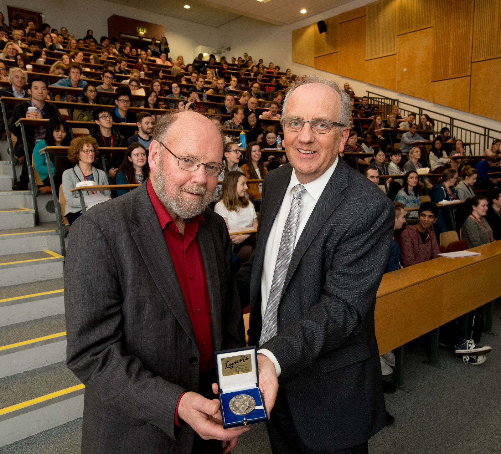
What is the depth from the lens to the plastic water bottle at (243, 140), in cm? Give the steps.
Edge pixels: (243, 131), (243, 150)
Real span parallel to the image plane ~ 30.1 cm
Span in the image = 150 - 131 = 19 px
Focal length ~ 370 px
Depth = focal length * real span / span in the image = 370 * 30.1 / 19 = 586.2 cm
